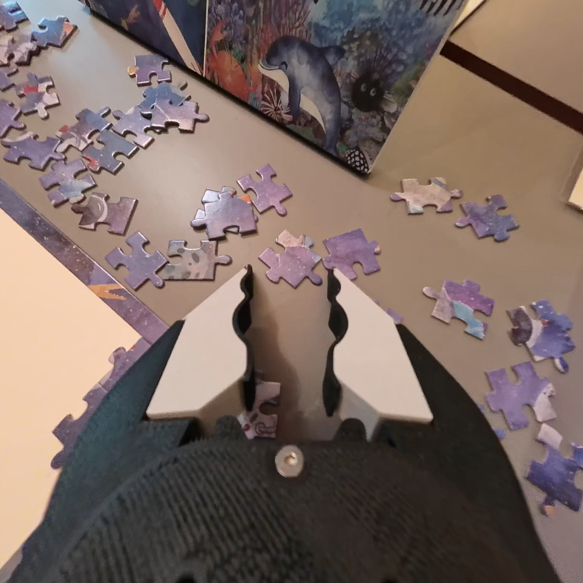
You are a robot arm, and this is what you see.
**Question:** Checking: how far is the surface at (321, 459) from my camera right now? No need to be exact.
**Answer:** Close to 5 centimetres.

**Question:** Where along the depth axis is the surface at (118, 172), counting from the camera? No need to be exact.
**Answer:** 18 centimetres, roughly.

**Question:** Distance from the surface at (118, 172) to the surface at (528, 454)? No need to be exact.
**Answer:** I'd say 31 centimetres.

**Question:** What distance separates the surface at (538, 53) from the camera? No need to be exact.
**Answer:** It's 21 centimetres away.

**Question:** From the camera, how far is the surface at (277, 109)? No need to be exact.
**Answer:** Around 18 centimetres.

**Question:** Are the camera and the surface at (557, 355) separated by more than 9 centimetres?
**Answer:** Yes.

